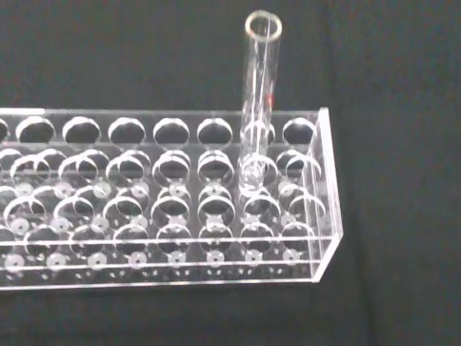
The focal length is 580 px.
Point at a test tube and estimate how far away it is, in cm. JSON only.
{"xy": [262, 26], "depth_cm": 26.1}
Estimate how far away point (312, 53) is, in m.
0.45
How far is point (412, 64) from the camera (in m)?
0.45
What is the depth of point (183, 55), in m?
0.43
